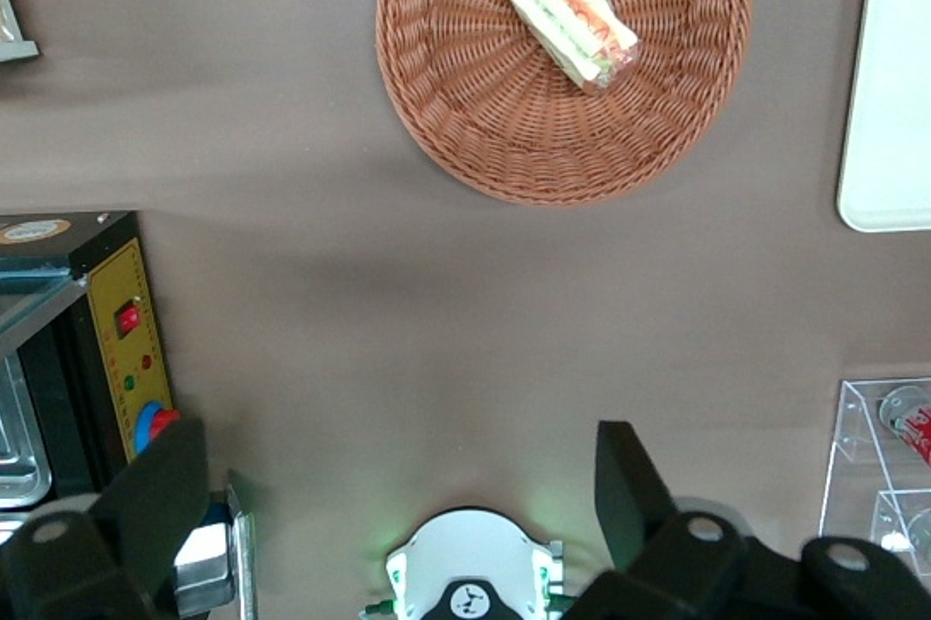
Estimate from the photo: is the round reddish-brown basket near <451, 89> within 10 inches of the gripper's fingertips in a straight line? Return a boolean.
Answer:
false
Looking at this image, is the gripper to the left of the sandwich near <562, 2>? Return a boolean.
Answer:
true
